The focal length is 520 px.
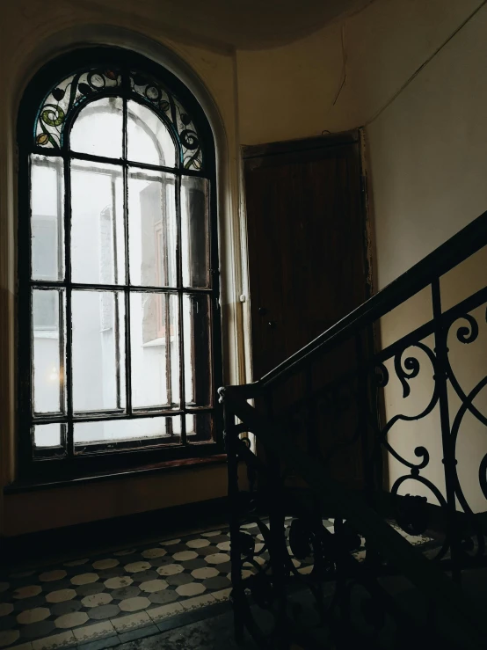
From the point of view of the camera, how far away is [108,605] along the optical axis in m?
2.21

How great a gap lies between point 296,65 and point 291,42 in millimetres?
169

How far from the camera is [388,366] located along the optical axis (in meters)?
3.28

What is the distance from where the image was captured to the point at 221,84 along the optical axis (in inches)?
149

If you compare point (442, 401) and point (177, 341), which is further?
point (177, 341)

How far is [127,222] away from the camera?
3527 mm

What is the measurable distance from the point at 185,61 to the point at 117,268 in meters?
1.55

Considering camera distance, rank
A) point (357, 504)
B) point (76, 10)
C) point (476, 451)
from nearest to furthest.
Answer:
point (357, 504) < point (476, 451) < point (76, 10)

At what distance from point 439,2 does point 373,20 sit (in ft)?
2.10

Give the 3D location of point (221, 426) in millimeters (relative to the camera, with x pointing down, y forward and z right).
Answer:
(712, 3686, -152)

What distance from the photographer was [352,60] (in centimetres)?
369

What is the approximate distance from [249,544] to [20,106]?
2.96 metres

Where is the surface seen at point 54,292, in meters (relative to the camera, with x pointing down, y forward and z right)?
(-0.20, 3.28, -1.19)

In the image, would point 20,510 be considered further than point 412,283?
Yes

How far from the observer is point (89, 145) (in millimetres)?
3463

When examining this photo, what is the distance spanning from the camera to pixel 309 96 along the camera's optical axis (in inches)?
149

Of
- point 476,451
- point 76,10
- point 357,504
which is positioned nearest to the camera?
point 357,504

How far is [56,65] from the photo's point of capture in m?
3.41

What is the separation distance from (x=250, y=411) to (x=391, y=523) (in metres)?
1.84

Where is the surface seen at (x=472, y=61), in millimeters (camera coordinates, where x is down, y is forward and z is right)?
(-1378, 2732, 1196)

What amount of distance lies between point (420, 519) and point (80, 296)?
8.42ft

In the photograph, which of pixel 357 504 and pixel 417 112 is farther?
pixel 417 112

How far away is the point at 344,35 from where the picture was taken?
12.3ft
